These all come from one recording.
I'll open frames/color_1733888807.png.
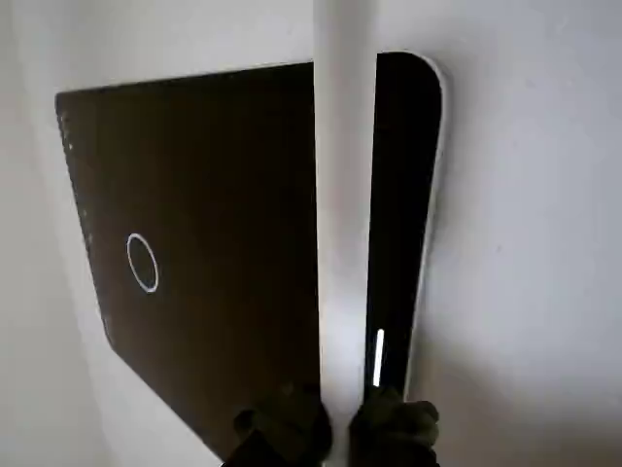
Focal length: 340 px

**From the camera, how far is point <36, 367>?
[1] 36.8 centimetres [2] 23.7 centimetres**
[1] 36.8 centimetres

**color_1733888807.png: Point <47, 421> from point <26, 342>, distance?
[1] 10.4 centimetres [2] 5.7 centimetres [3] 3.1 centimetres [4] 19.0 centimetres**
[1] 10.4 centimetres

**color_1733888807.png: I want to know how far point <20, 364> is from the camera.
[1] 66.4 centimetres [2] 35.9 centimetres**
[2] 35.9 centimetres

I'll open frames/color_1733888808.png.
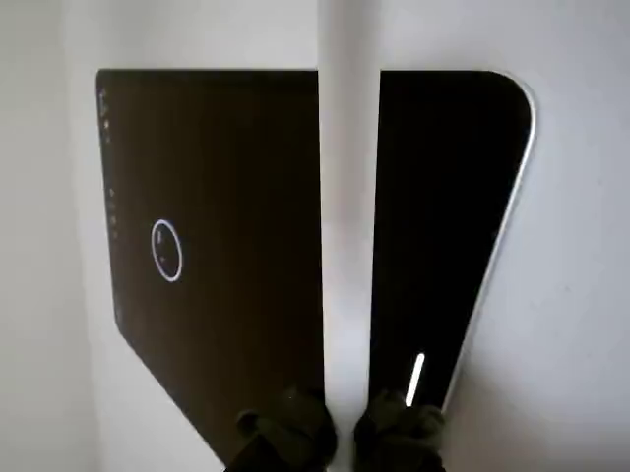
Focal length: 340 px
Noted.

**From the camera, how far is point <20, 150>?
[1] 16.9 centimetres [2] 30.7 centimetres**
[2] 30.7 centimetres

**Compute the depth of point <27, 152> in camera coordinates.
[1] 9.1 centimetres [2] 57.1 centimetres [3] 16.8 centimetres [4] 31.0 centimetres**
[4] 31.0 centimetres

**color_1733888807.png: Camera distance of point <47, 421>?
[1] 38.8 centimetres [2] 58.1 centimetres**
[1] 38.8 centimetres

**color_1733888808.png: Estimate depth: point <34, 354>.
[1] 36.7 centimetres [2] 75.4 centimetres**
[1] 36.7 centimetres

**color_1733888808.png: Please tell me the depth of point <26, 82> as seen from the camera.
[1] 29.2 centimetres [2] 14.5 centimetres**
[1] 29.2 centimetres

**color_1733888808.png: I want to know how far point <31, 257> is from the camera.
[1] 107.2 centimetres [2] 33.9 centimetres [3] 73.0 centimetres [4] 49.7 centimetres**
[2] 33.9 centimetres

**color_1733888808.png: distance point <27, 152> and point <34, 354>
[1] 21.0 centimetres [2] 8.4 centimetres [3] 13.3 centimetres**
[1] 21.0 centimetres

